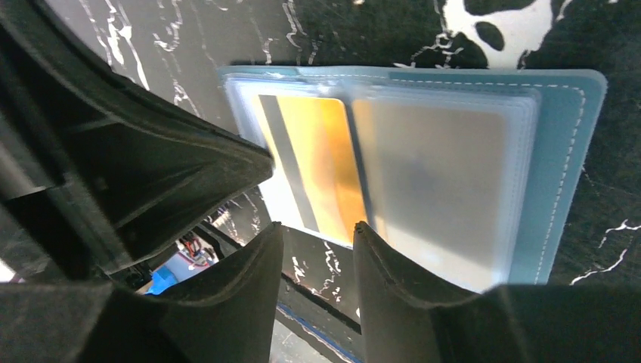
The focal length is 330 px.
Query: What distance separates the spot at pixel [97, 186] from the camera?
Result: 11.9 centimetres
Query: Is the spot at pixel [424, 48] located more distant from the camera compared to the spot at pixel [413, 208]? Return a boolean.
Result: false
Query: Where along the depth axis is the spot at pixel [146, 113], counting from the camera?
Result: 11.7 centimetres
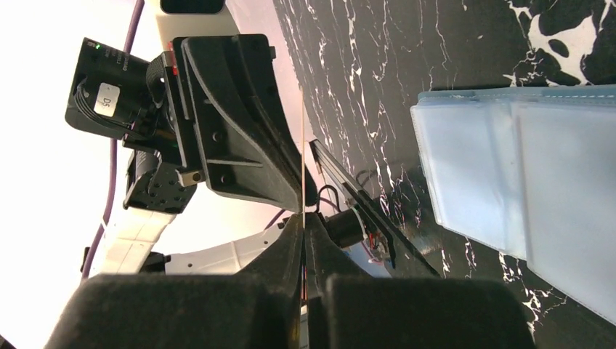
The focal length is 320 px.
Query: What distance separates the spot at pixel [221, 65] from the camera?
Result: 19.2 centimetres
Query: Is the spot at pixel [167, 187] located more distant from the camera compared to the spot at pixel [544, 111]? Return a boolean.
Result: true
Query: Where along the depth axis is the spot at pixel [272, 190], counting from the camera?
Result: 18.4 centimetres
